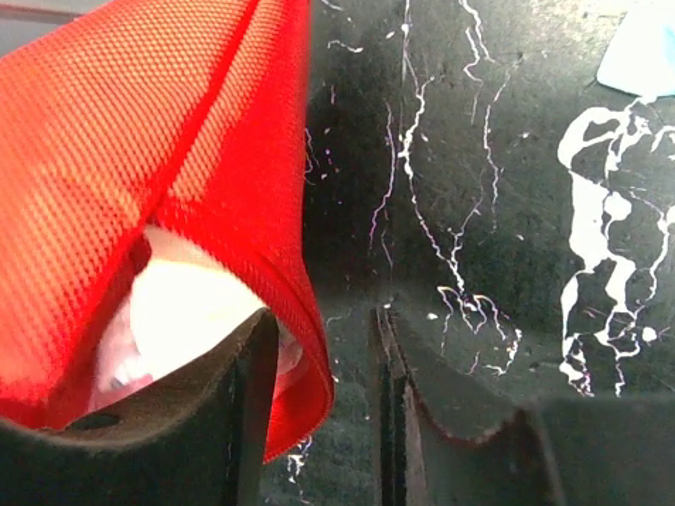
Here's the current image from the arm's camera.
Query: Is the gap between the camera and the pouch at (82, 180) smaller than 3.8cm? Yes or no?
Result: no
Query: Is the gap between the camera and the surface at (500, 57) smaller than 8cm? Yes or no?
Result: no
Query: Is the gap between the camera and the surface at (525, 16) smaller than 8cm? Yes or no?
Result: no
Query: Is the gap between the camera and the surface at (198, 96) smaller than 15cm? Yes or no?
Result: yes
Query: Is the gap between the camera and the surface at (490, 420) smaller than 20cm? Yes or no?
Result: yes
Query: Is the gap between the camera and the surface at (156, 406) smaller than 4cm? Yes or no?
Result: no
Query: Camera distance of the surface at (156, 387)?
Result: 9.0cm
